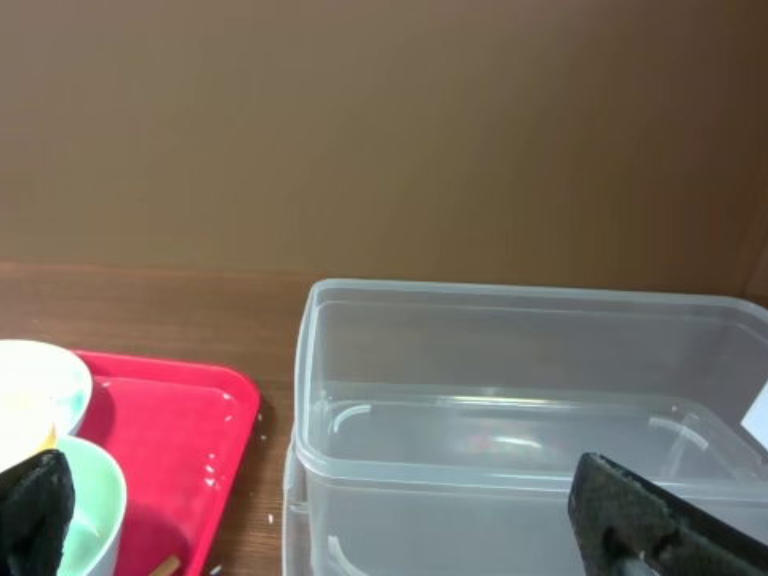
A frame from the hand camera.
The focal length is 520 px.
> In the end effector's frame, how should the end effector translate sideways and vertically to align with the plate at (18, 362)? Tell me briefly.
Move the gripper 25.4 centimeters left and 16.4 centimeters down.
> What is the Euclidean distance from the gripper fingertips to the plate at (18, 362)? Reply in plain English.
Straight-line range from the fingertips to the plate at (18, 362): 41.9 centimeters.
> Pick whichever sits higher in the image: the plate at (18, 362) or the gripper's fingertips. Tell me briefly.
In the image, the plate at (18, 362) appears higher than the gripper's fingertips.
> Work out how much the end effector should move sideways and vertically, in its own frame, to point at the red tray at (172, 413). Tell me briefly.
Go 11.4 centimeters left and 17.8 centimeters down.
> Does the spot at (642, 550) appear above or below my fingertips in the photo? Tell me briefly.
The spot at (642, 550) appears below the fingertips in the photo.
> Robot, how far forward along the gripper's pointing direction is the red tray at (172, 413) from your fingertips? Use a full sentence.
Only counting the approach direction, the red tray at (172, 413) is forward of the fingertip plane by 24.2 centimeters.
